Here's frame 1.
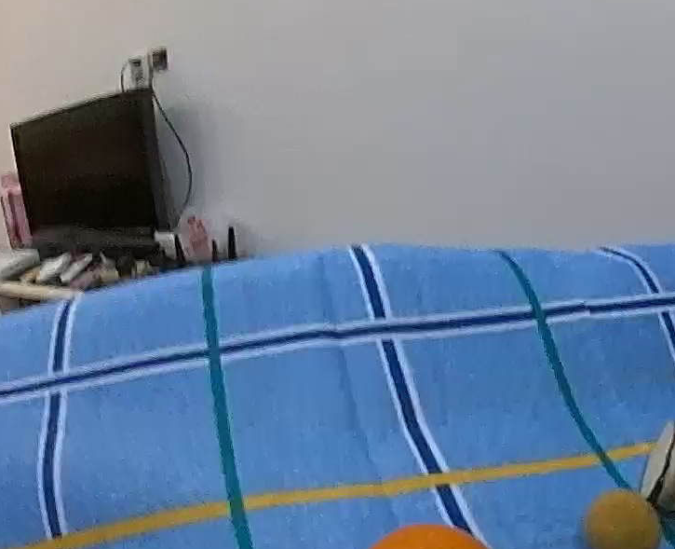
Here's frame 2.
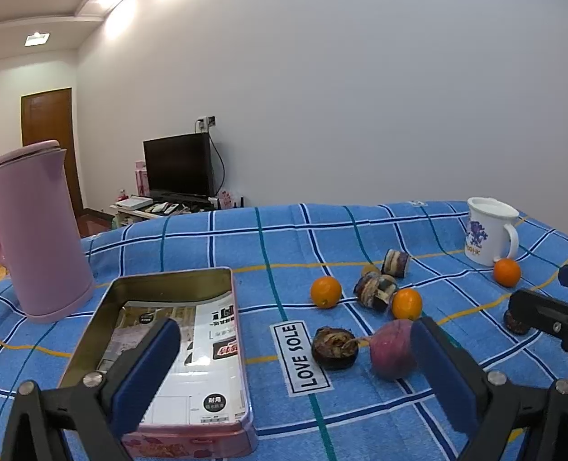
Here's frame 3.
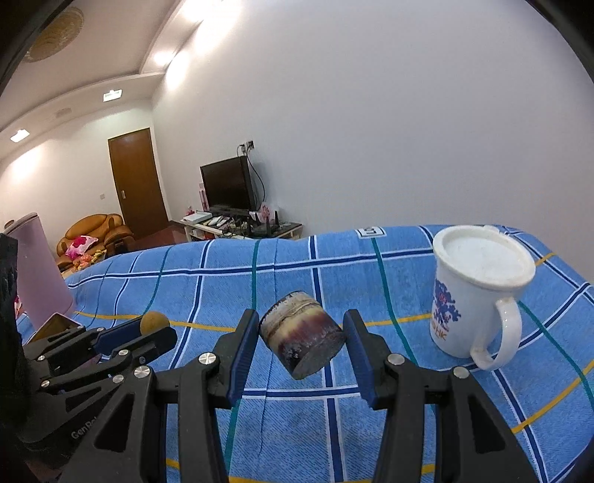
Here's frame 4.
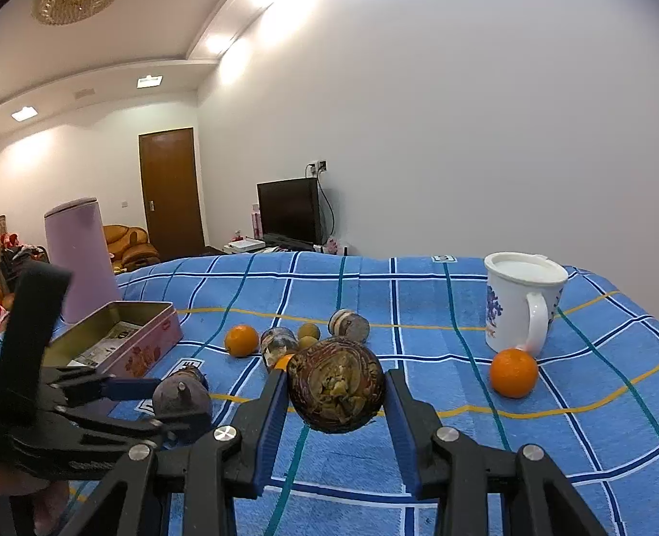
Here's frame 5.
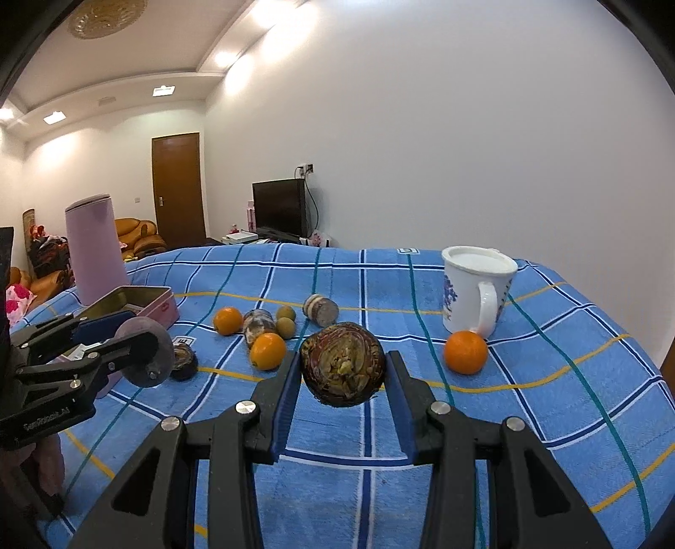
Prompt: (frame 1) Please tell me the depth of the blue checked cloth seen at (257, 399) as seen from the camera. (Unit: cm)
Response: 23

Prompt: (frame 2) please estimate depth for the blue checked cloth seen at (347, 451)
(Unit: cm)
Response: 14

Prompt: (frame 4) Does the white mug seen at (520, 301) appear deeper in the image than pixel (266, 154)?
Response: nope

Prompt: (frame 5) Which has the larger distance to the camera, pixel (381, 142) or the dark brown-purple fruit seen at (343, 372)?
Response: pixel (381, 142)

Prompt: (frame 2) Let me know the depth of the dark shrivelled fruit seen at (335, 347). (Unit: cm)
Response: 22

